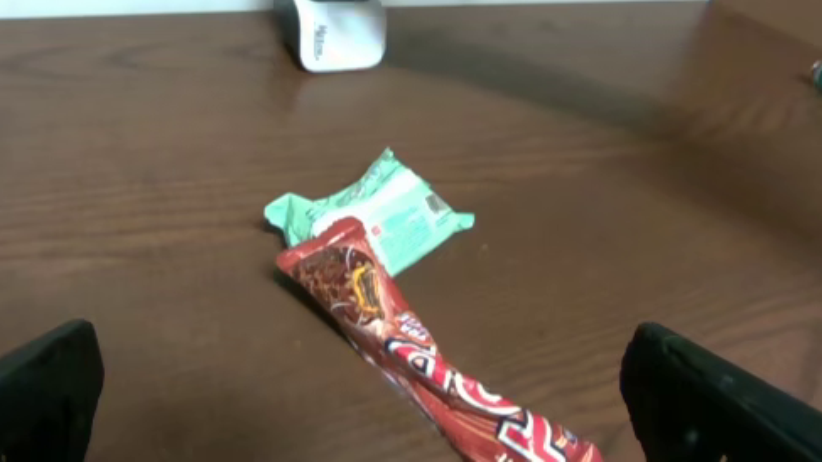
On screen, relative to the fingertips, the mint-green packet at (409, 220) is higher.
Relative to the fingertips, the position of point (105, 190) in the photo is higher.
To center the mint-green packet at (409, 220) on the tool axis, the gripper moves 0.031 m to the right and 0.111 m down.
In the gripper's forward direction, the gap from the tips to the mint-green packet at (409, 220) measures 0.218 m.
